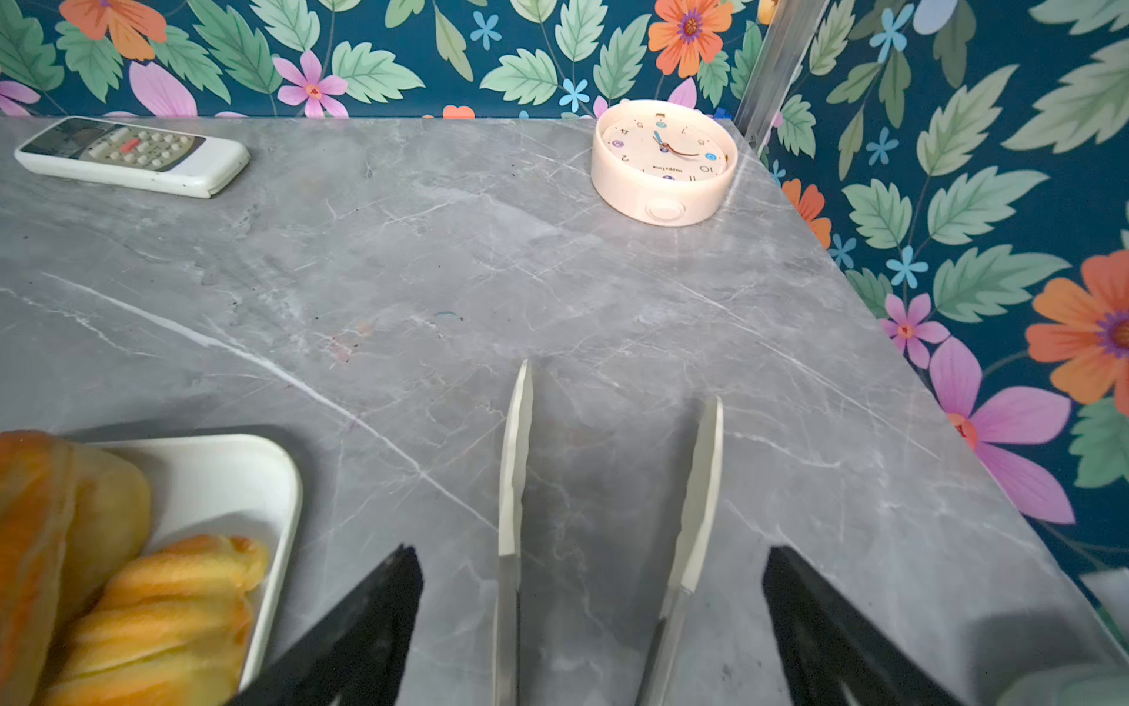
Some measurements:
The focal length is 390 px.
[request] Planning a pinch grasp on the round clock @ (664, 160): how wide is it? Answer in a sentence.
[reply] Measured across, the round clock @ (664, 160) comes to 0.115 m.
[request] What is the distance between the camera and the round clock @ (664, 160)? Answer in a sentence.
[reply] From the viewpoint of this photo, the round clock @ (664, 160) is 0.333 m away.
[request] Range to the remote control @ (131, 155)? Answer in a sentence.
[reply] The range from the camera to the remote control @ (131, 155) is 0.279 m.
